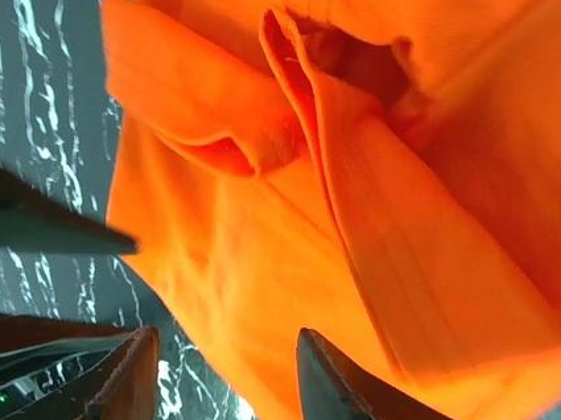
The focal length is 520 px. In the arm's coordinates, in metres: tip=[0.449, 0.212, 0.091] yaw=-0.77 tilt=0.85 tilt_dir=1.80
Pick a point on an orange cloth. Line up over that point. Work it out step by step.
Orange cloth: at (383, 149)
Going straight down, the gripper lands at: (333, 276)
Offset right in the picture ≈ 0.021 m
Offset up in the picture ≈ 0.051 m
Picture right, in the arm's axes = (cos(yaw), sin(yaw)) = (cos(-0.77), sin(-0.77)) = (0.718, -0.696)
Picture up, in the arm's axes = (-sin(yaw), cos(yaw)) = (0.696, 0.718)
Move = offset right × picture right + offset up × picture up = 0.021 × (0.718, -0.696) + 0.051 × (0.696, 0.718) = (0.051, 0.022) m
New position = tip + move = (0.449, 0.212) + (0.051, 0.022) = (0.500, 0.234) m
Length of the move = √(0.051² + 0.022²) = 0.056 m
Lined up before the move (within 0.02 m)? 0.056 ≥ 0.02, so no
